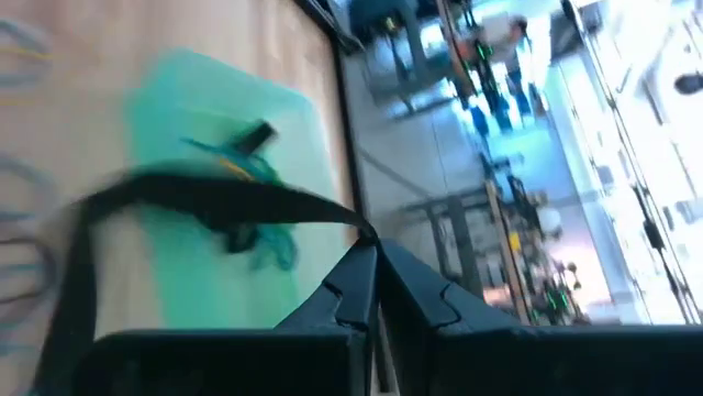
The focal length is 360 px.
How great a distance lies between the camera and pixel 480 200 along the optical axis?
3.335m

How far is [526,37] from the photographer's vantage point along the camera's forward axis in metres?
3.310

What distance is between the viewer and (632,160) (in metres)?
3.353

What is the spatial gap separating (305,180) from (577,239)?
3661mm

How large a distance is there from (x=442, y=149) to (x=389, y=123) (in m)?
0.649

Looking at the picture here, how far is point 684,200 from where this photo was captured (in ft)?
10.283

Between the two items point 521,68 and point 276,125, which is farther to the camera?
point 521,68

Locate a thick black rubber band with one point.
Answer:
(198, 198)

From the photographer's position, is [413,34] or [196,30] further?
[413,34]

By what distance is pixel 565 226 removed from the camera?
3.421 metres

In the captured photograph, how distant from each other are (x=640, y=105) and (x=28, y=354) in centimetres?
447.8

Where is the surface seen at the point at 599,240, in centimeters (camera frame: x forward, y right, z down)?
(334.4, 235.8, 41.7)

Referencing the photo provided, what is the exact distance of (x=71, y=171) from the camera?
230mm

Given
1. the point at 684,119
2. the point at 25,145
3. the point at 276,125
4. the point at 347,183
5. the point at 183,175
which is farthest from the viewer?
the point at 684,119

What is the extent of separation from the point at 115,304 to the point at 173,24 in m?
0.259

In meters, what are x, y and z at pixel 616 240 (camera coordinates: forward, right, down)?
(3.288, 2.484, 0.410)

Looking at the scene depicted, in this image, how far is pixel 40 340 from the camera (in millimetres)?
195

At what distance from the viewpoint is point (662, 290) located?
308.8 centimetres
